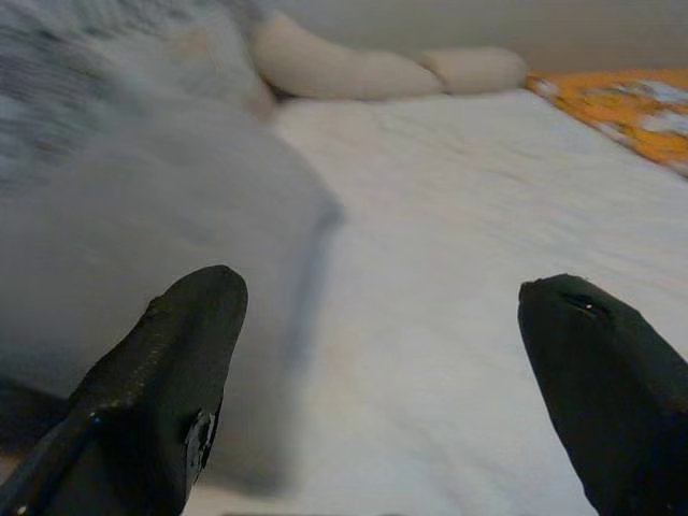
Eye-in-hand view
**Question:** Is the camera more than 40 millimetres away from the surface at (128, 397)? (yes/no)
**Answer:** Yes.

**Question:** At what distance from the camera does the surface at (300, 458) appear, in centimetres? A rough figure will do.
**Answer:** ~33 centimetres.

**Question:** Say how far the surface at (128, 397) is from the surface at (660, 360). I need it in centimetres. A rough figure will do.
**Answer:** ~8 centimetres.

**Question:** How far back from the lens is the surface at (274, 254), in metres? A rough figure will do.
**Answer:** ~0.38 metres.

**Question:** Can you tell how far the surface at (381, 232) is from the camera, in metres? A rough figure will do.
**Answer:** ~0.60 metres.

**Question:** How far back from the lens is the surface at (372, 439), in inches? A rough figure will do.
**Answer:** ~14 inches.

